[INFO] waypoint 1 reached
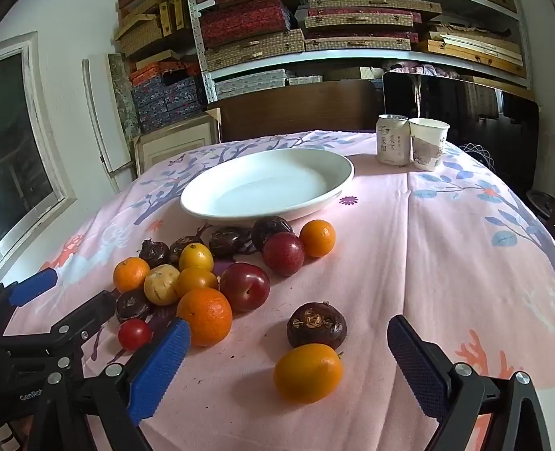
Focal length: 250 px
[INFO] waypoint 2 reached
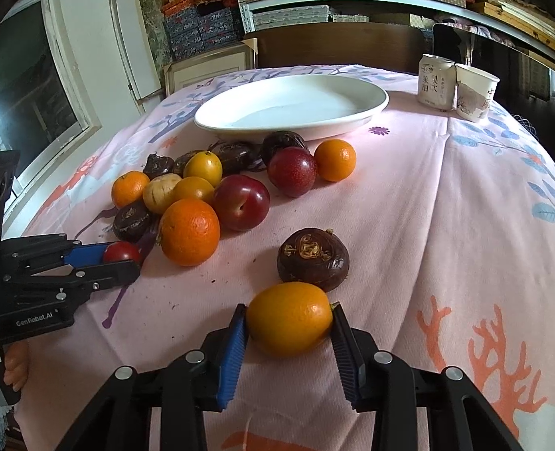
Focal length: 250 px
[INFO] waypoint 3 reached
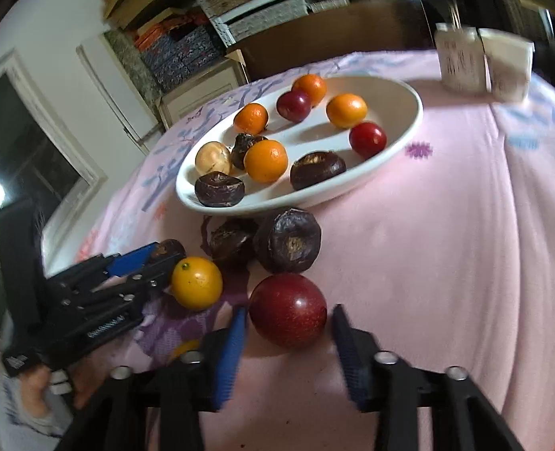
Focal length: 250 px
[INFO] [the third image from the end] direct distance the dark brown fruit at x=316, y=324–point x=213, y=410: 9 centimeters
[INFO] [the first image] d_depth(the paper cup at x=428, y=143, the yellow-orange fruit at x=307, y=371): 22 centimeters
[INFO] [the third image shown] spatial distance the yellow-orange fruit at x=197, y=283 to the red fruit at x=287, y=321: 7 centimeters
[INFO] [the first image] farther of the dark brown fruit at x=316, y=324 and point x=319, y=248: Point x=319, y=248
